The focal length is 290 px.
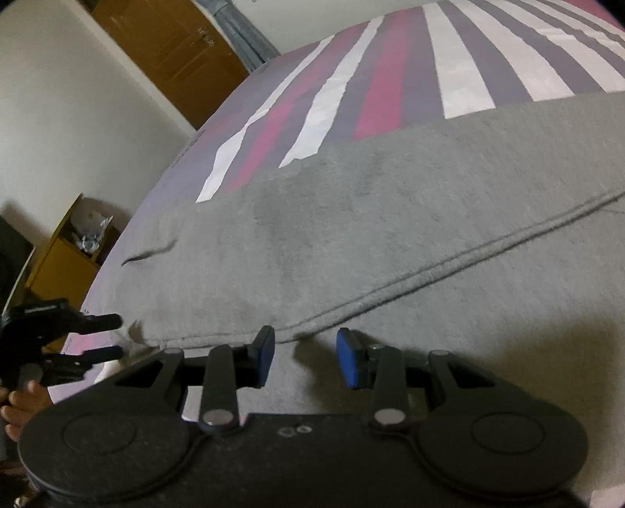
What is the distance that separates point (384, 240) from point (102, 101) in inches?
101.67

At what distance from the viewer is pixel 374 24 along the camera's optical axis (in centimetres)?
70.8

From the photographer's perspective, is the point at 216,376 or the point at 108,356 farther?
the point at 108,356

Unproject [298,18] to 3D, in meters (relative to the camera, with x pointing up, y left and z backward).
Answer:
(1.559, 0.051, -1.329)

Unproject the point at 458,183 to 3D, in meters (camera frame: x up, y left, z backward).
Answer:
(0.059, -0.110, -0.183)

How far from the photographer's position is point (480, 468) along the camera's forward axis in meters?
0.036

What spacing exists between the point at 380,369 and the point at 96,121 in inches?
100.00

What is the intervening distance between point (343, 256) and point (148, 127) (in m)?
2.588

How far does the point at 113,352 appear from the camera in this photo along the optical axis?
26.6 centimetres

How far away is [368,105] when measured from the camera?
335 millimetres

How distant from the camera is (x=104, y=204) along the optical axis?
5.727ft

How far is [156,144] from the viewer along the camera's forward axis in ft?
6.949

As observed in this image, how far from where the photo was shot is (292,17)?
4.374 ft

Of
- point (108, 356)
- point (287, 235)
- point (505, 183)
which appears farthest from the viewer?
point (108, 356)

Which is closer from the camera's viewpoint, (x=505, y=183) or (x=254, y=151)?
(x=505, y=183)

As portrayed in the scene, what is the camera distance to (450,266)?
0.512 ft

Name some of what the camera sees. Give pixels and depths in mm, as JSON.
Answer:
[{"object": "pants", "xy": [390, 235], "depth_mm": 193}, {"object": "small wooden shelf", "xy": [74, 250], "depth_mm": 1210}, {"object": "wooden door", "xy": [171, 50], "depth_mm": 1623}]

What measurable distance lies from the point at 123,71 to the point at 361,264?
110.75 inches
